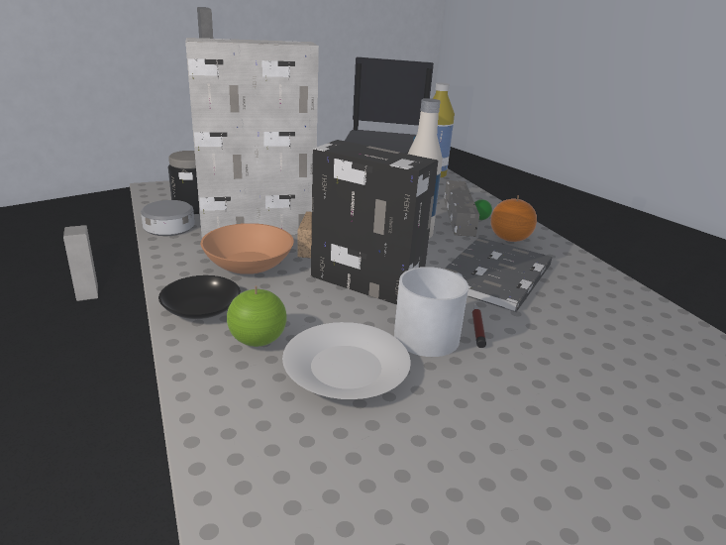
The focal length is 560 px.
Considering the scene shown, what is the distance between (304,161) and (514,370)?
474mm

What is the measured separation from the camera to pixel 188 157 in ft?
3.270

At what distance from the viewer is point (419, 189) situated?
0.704 meters

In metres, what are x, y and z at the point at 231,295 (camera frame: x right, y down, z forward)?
(-0.177, 0.031, 0.755)

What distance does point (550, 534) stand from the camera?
466mm

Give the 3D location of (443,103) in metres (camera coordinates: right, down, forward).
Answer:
(0.175, -0.370, 1.233)

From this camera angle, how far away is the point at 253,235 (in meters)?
0.902

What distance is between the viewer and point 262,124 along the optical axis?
2.856ft

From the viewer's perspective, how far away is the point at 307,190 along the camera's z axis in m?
0.938

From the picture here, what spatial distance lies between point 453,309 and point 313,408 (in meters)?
0.197

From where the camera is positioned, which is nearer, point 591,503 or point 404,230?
point 591,503

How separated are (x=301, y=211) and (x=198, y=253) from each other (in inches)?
7.24

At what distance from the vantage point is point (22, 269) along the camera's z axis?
2.501m

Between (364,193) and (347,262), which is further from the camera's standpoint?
(347,262)

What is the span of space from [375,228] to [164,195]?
1.785 feet

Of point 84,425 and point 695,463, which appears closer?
point 695,463

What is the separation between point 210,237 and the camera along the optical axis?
2.825 ft

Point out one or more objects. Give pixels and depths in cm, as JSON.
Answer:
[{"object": "mug", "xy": [430, 316], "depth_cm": 65.2}, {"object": "can", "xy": [167, 217], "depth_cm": 92.1}, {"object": "box", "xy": [369, 216], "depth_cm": 74.6}, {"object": "marker", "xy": [478, 327], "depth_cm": 72.0}]
